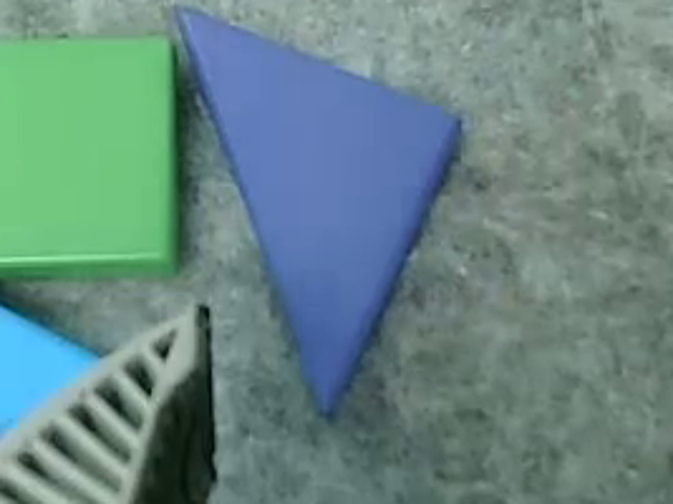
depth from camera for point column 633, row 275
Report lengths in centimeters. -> Roughly 17.2 cm from the viewpoint.
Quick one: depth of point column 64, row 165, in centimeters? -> 16.0 cm.
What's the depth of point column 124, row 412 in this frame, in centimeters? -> Approximately 11.3 cm.
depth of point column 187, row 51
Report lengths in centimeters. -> The depth is 17.5 cm.
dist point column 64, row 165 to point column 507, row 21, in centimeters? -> 7.7 cm or so.
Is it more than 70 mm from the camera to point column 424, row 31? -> yes
